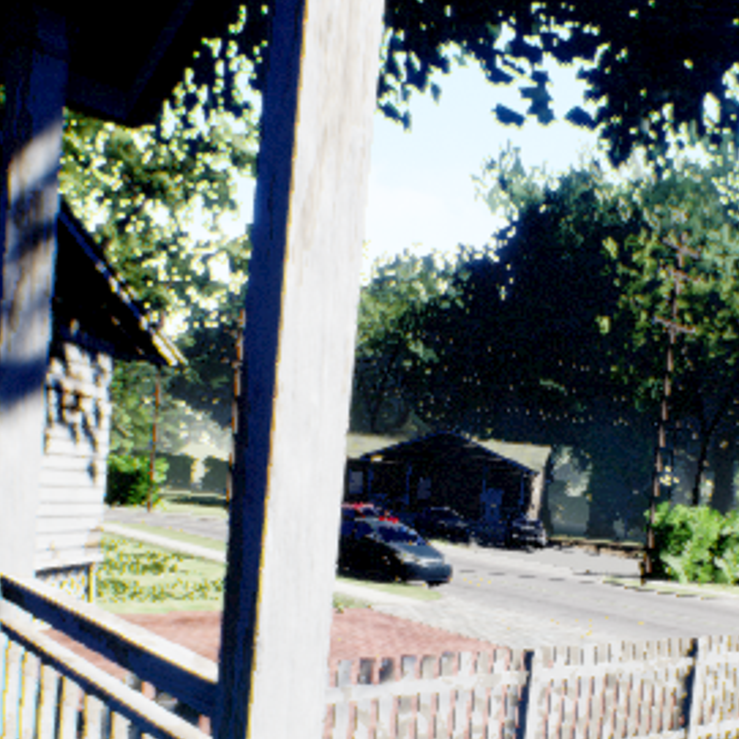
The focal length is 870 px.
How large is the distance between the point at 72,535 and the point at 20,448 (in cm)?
1062

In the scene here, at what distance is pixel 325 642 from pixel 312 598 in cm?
12

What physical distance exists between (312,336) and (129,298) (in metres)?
13.1

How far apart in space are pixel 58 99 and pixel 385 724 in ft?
15.0

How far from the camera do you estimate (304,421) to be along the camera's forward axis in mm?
2077

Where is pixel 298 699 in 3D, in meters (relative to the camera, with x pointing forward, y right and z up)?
(2.01, -0.17, -0.79)

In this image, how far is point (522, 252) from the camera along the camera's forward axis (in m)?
74.3

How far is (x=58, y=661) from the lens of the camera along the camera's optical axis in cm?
331

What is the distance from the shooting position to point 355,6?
7.31 ft

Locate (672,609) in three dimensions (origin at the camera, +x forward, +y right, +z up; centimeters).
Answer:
(2215, 822, -649)

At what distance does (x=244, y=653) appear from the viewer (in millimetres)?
2015

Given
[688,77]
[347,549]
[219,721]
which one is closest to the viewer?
[219,721]

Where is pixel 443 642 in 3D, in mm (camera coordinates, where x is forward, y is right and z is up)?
(14652, 1258, -4767)

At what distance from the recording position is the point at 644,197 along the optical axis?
71153 mm

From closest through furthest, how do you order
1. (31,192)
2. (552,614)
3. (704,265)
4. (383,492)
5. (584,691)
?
(31,192) → (584,691) → (552,614) → (383,492) → (704,265)

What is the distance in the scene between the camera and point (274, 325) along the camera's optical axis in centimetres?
210

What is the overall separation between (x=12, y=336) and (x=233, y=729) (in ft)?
8.71

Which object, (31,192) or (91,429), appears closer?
(31,192)

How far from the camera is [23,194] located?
14.0 ft

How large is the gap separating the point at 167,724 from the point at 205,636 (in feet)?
38.8

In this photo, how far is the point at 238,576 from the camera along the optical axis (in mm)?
2086

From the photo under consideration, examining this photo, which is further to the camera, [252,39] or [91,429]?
[91,429]
